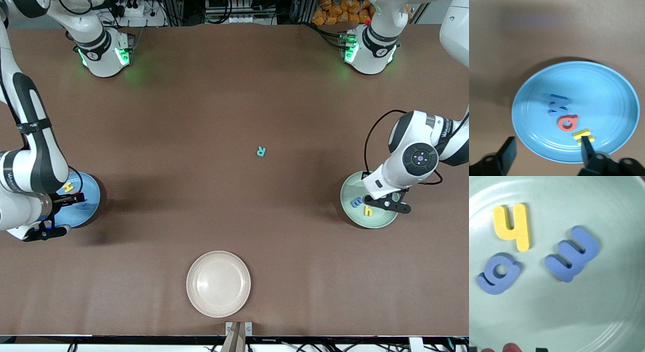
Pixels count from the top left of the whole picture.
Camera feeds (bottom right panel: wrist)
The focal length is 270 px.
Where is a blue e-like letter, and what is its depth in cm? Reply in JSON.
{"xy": [572, 253], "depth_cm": 18.8}
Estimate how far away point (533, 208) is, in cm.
18.9
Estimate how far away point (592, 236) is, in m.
0.190
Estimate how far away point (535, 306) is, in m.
0.213
